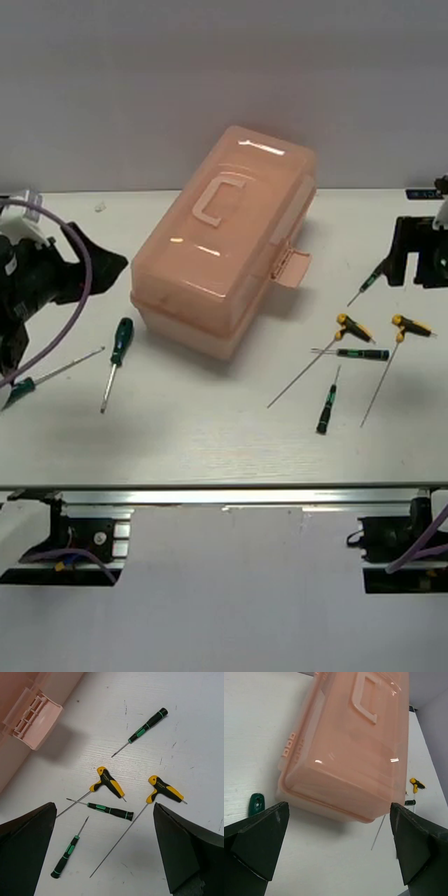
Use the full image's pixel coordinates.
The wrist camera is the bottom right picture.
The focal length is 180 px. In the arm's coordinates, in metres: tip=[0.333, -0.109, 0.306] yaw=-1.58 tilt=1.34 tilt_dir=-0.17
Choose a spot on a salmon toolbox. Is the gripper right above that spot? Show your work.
Salmon toolbox: at (348, 751)
Where the gripper would land: (265, 840)
Gap right in the image ≈ 0.069 m
Gap up in the image ≈ 0.126 m
Image right, in the arm's axes = (cos(yaw), sin(yaw)) = (cos(-1.58), sin(-1.58)) = (-0.009, -1.000)
Image up, in the arm's axes = (-sin(yaw), cos(yaw)) = (1.000, -0.009)
Move = gap right × image right + gap up × image up = 0.069 × (-0.009, -1.000) + 0.126 × (1.000, -0.009) = (0.125, -0.070) m
New position = tip + move = (0.333, -0.109) + (0.125, -0.070) = (0.458, -0.179) m
Distance to move = √(0.125² + (-0.070)²) = 0.143 m
Lined up (within 0.02 m)? 0.143 ≥ 0.02, so no
